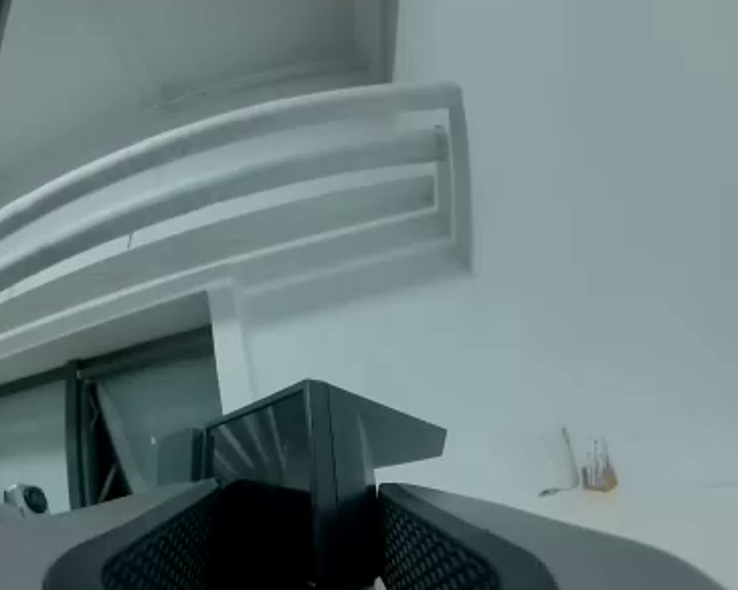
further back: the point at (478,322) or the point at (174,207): The point at (478,322)
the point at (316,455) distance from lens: 0.088 meters
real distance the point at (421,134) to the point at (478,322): 0.727 meters
